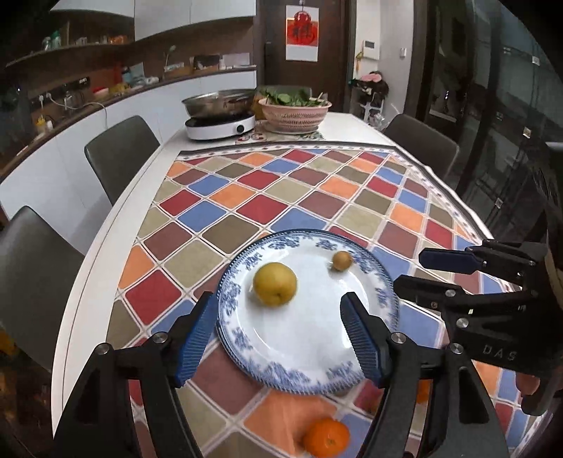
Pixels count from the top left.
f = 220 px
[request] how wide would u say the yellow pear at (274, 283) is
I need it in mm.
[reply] 46 millimeters
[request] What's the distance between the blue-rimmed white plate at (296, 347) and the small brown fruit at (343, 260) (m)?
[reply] 0.121 meters
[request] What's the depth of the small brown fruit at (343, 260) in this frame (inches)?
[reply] 10.3 inches
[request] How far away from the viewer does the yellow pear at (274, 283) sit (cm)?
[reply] 21.7 centimeters
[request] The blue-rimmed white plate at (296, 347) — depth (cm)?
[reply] 20.5 centimeters
